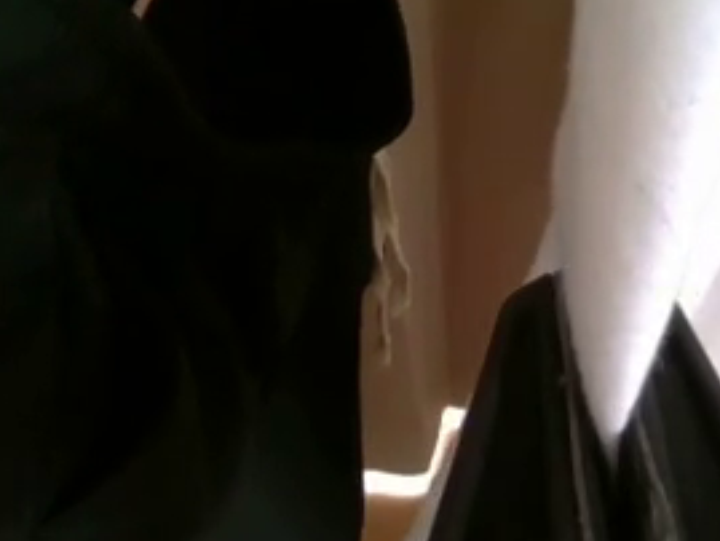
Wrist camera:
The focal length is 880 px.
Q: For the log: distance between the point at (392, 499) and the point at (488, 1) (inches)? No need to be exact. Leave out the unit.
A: 30
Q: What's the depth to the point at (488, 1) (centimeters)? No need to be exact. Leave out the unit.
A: 75
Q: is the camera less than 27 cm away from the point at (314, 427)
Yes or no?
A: No.
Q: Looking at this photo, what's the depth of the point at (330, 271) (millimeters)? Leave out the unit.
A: 407
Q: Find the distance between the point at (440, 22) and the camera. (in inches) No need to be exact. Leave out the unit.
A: 30
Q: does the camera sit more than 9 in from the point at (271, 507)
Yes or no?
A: Yes.
